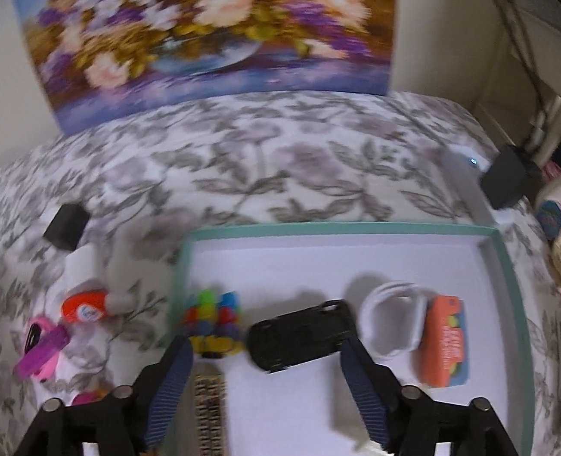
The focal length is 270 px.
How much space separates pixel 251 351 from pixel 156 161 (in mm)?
233

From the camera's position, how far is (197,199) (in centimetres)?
24.9

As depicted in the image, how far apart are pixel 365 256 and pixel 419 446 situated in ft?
0.583

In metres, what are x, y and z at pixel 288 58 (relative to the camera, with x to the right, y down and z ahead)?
(0.016, -0.250, 0.330)

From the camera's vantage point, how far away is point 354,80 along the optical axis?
0.354m

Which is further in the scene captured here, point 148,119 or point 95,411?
point 148,119

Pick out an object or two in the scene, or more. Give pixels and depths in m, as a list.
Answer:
- teal-rimmed tray [345,228]: 0.201 m
- black toy car [297,340]: 0.154 m

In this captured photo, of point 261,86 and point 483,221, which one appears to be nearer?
point 483,221

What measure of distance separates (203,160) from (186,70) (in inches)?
7.15

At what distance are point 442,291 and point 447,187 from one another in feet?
0.440

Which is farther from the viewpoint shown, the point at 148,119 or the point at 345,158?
the point at 148,119

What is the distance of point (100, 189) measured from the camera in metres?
0.267

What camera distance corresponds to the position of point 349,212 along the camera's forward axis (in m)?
0.241

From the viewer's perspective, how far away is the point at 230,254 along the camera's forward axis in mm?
215

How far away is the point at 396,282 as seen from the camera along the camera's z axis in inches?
6.76

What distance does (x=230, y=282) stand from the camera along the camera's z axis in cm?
20.2

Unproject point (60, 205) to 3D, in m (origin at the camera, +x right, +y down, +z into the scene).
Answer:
(-0.276, -0.042, 0.250)

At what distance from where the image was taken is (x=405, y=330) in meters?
0.159
